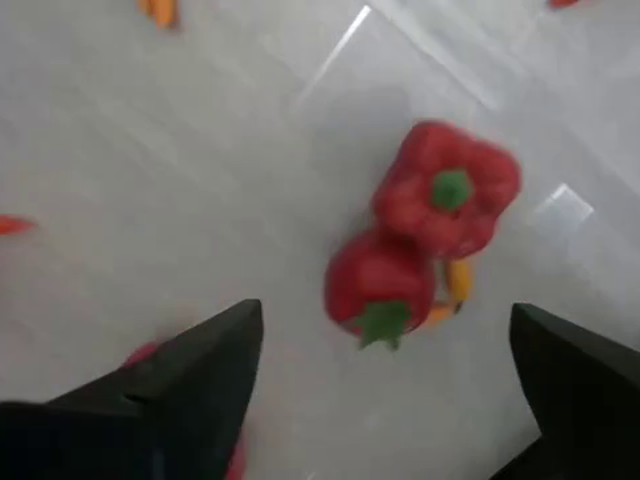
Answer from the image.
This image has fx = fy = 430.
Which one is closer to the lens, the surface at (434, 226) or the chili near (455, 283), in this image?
The surface at (434, 226)
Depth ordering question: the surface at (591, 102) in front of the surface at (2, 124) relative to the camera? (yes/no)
Yes
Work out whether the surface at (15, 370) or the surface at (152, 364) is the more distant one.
The surface at (15, 370)
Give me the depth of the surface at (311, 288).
30.3 centimeters
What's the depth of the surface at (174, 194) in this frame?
29.6 centimeters
